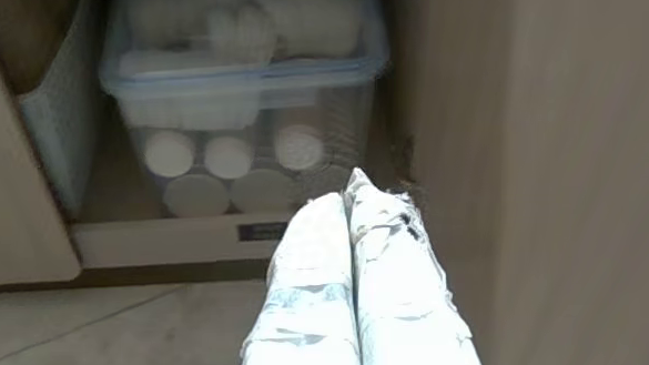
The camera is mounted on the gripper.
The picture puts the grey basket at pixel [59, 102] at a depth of 0.827 m.
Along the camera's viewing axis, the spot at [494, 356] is 0.589 m out.
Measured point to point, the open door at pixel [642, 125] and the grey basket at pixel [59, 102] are 0.669 m apart.
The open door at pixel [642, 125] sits 0.342 m from the camera.
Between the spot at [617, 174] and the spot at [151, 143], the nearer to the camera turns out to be the spot at [617, 174].
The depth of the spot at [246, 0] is 0.855 m.
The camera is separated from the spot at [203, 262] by 0.932 m.
